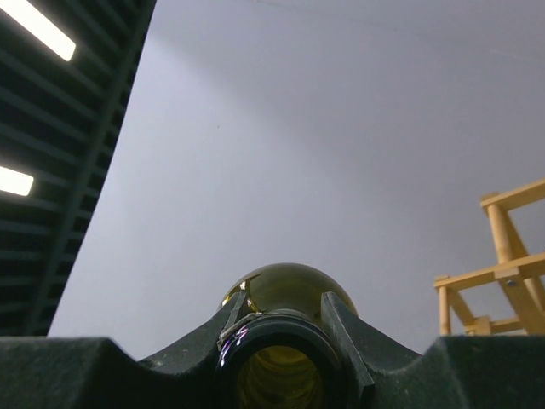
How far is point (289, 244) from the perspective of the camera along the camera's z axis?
74.5cm

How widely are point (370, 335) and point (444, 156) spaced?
2.318 feet

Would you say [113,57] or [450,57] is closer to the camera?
[450,57]

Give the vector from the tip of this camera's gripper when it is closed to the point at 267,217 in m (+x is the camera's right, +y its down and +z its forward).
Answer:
(-0.014, -0.011, 0.613)

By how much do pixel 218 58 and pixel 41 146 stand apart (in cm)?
163.2

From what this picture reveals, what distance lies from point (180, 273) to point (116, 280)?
5.66 inches

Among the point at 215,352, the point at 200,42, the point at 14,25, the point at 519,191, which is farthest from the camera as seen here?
the point at 14,25

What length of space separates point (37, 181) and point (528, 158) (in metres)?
2.248

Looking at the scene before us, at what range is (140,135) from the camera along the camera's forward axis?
2.721 ft

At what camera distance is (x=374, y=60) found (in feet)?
2.483

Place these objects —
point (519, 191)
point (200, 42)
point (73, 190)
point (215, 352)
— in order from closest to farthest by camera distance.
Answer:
1. point (215, 352)
2. point (519, 191)
3. point (200, 42)
4. point (73, 190)

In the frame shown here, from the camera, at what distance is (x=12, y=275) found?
2.090m

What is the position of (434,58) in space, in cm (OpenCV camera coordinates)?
(33.0, -29.7, 73.5)

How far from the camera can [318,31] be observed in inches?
30.90

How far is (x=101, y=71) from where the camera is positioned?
7.524 ft

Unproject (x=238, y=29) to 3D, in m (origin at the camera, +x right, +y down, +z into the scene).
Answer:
(-0.075, -0.384, 0.818)

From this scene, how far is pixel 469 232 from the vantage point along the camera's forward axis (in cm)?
68.6

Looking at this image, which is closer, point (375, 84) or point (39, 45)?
point (375, 84)

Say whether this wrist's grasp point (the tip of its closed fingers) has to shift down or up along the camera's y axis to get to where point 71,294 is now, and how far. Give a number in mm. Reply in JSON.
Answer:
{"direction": "down", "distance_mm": 157}

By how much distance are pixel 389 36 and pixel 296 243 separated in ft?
1.542

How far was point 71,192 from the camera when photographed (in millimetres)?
2310

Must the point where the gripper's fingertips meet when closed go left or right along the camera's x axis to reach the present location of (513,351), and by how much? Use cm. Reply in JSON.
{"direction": "right", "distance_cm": 1.7}

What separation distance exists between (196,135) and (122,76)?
193.3 centimetres

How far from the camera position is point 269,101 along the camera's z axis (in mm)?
787

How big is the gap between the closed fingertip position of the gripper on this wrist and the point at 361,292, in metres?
0.604

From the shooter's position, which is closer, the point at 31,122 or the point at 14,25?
the point at 14,25

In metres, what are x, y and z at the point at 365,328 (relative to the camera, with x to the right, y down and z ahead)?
(0.025, 0.033, 0.098)
